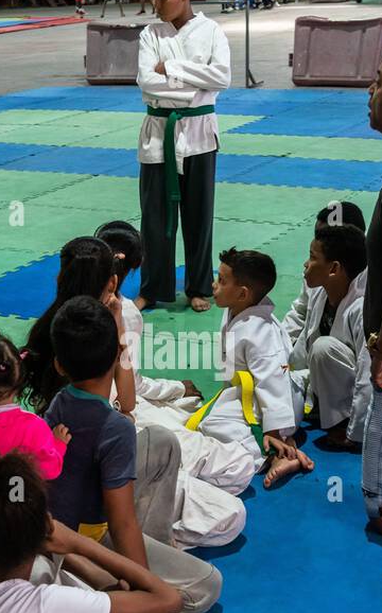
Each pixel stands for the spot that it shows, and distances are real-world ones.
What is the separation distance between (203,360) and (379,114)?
252 centimetres

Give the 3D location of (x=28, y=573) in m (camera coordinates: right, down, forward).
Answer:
(-0.43, 0.70, 2.61)

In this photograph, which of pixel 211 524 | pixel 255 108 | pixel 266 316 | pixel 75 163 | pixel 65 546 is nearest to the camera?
pixel 65 546

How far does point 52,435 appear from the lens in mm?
3233

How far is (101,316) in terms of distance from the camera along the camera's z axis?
3260 millimetres

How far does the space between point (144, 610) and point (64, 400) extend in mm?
755

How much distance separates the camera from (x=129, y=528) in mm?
3210

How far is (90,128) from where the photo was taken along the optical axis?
44.5ft

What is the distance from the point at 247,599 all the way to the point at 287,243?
467cm

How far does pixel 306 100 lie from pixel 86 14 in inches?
743

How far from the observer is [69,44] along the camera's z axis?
78.9ft

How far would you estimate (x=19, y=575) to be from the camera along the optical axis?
102 inches

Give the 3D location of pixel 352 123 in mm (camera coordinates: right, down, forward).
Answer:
(2058, -2309, 13228)

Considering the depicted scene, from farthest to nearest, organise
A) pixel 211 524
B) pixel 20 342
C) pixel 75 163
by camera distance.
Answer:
pixel 75 163
pixel 20 342
pixel 211 524

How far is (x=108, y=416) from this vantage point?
3.21 metres

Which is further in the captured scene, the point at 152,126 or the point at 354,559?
the point at 152,126

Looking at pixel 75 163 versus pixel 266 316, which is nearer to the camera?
pixel 266 316

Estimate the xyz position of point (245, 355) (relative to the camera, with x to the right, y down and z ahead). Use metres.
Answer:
(0.25, 0.23, 4.62)

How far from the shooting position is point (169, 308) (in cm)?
691

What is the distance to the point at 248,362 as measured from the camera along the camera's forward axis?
4.61 meters

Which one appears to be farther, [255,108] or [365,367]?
[255,108]

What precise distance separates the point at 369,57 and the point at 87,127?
16.5ft

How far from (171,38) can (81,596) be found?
4.74m
